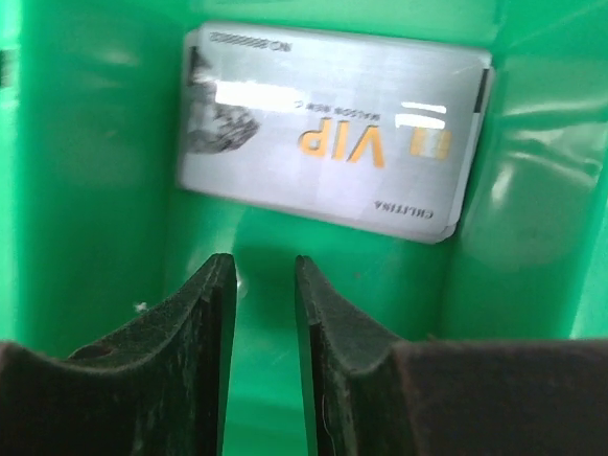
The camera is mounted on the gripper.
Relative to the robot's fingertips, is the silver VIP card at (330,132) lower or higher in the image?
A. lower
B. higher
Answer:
B. higher
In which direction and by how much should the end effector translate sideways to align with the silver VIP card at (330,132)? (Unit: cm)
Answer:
Right 2.0 cm.
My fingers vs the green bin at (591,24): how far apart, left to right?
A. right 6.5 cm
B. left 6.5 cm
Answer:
A. right 6.5 cm
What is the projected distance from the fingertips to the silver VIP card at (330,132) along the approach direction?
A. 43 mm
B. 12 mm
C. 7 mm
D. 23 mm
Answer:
D. 23 mm
